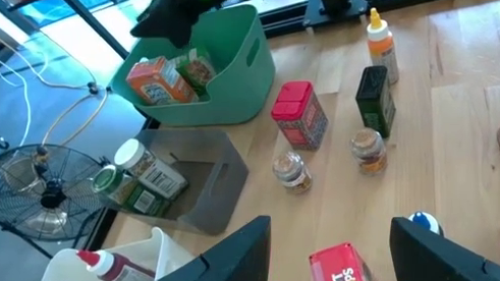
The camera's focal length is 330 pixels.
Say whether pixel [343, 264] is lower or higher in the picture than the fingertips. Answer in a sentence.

In the picture, pixel [343, 264] appears lower than the fingertips.

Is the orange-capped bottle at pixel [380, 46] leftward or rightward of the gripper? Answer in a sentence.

Relative to the end effector, the orange-capped bottle at pixel [380, 46] falls on the right.

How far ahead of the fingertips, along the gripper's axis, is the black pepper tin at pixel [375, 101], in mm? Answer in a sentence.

The approach-axis offset between the TCP and the black pepper tin at pixel [375, 101] is 309 millimetres.

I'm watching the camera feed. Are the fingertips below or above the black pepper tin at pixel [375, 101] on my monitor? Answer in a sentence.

In the image, the fingertips are below the black pepper tin at pixel [375, 101].

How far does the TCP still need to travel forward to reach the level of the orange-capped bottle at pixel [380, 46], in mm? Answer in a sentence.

Measured along the approach axis, the fingertips are short of the orange-capped bottle at pixel [380, 46] by 388 millimetres.

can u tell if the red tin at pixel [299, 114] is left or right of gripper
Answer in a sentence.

Relative to the gripper, the red tin at pixel [299, 114] is on the left.

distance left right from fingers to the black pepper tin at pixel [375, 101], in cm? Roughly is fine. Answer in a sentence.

The off-center distance of the black pepper tin at pixel [375, 101] from the gripper centerline is 8 centimetres to the right.

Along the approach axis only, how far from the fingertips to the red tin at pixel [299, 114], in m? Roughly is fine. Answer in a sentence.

The remaining forward travel before the fingers are even with the red tin at pixel [299, 114] is 0.34 metres.

